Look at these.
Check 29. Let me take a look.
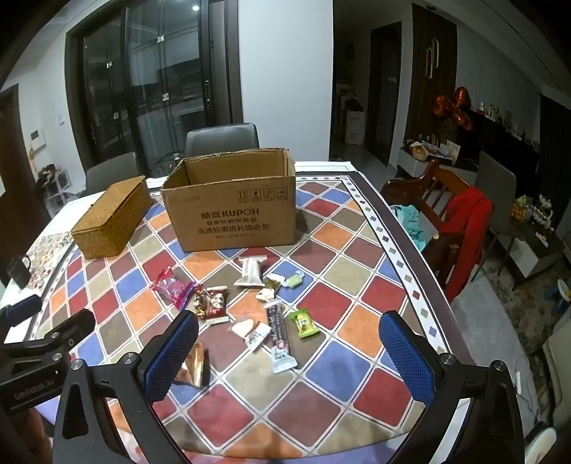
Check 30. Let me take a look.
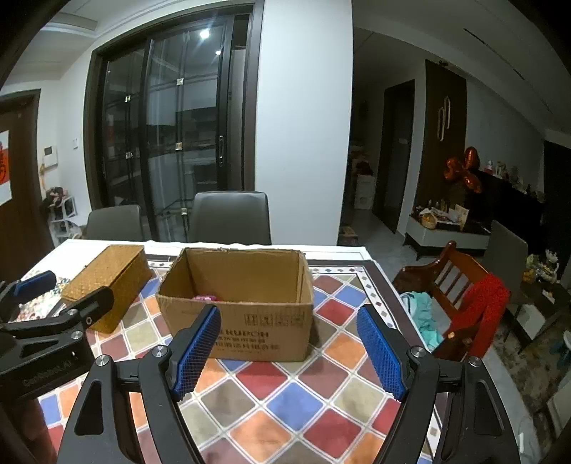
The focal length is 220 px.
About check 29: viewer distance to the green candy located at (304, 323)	0.30 m.
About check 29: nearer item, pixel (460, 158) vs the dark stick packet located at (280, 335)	The dark stick packet located at (280, 335).
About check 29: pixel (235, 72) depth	1.05 m.
